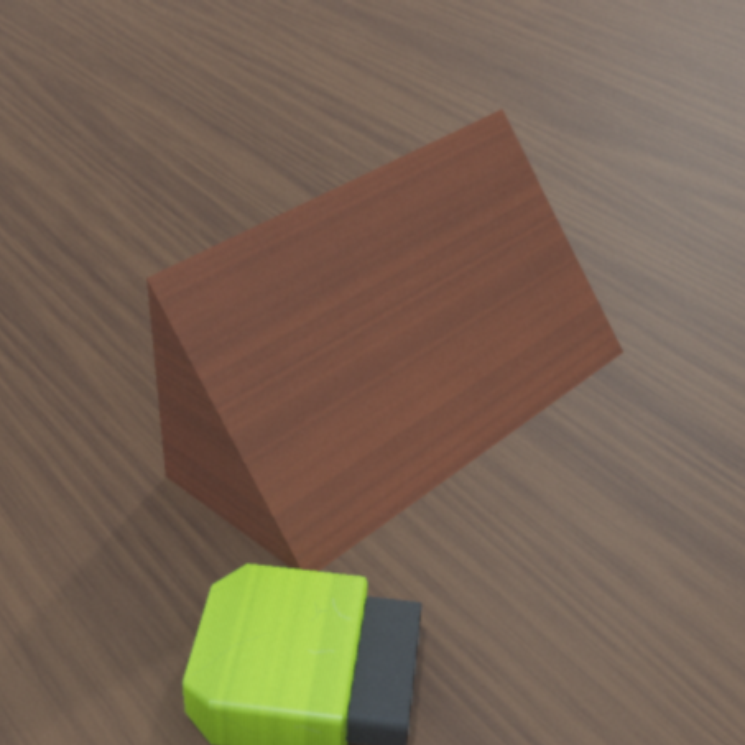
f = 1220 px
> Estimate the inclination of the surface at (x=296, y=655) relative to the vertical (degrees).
90
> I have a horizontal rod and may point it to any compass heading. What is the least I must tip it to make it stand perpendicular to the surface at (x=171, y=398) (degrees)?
0
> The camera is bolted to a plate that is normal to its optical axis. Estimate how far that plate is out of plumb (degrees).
36
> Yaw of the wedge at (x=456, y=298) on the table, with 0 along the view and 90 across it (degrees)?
42
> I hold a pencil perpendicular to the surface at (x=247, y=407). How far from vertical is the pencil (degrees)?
49
